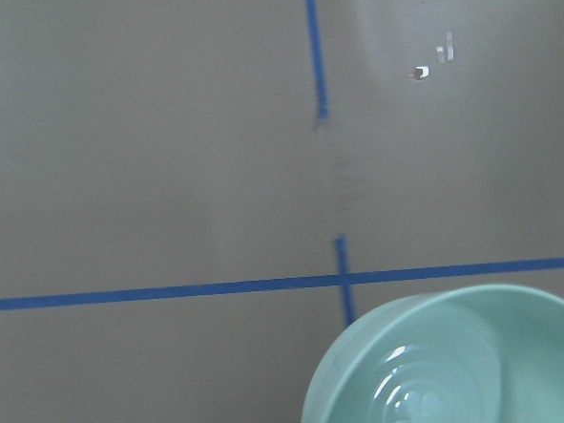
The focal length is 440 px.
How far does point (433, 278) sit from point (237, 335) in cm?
18.5

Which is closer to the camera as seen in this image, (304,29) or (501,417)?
(501,417)

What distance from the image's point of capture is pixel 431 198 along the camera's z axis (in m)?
0.420

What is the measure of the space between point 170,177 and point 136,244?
70mm

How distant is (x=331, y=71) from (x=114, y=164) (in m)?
0.229

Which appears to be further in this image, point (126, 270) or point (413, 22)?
point (413, 22)

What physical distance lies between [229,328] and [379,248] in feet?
0.505

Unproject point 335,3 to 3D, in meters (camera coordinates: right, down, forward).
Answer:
(0.054, -0.212, 0.453)

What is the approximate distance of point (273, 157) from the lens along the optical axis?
1.383ft

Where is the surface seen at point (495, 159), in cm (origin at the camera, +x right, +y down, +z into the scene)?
(20.5, -5.0, 42.9)

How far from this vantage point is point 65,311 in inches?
15.20

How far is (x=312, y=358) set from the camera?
0.389m

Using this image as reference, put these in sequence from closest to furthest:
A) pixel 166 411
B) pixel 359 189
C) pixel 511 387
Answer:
pixel 511 387 < pixel 166 411 < pixel 359 189

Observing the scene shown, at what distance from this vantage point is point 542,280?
1.346ft

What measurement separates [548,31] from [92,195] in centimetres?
48.0

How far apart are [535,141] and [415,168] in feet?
0.402

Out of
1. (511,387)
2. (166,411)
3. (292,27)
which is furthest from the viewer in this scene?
(292,27)

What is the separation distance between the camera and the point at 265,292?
15.66 inches

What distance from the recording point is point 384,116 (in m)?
0.433

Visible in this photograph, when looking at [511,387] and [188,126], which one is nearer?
[511,387]

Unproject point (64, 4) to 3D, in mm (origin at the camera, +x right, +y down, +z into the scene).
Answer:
(-219, -209, 441)

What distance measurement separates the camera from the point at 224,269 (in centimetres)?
40.0

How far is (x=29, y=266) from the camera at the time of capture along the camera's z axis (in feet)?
1.286
